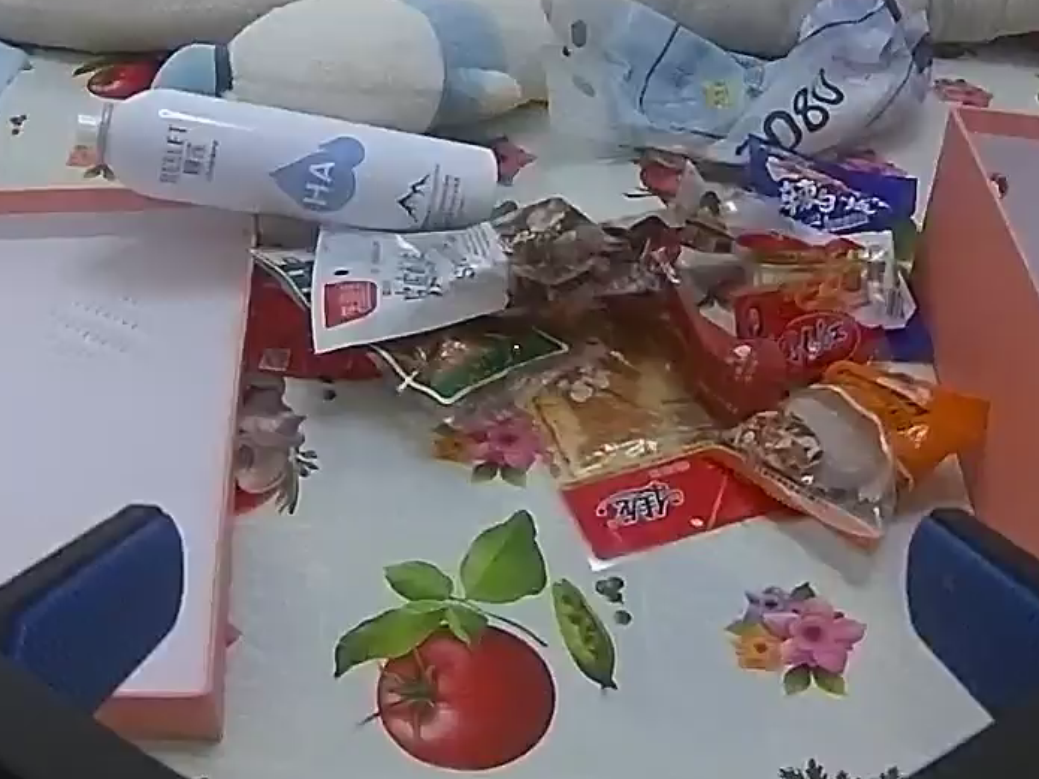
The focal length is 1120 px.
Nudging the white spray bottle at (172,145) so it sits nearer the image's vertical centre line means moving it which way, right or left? Right.
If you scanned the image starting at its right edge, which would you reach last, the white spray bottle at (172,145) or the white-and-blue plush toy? The white spray bottle.
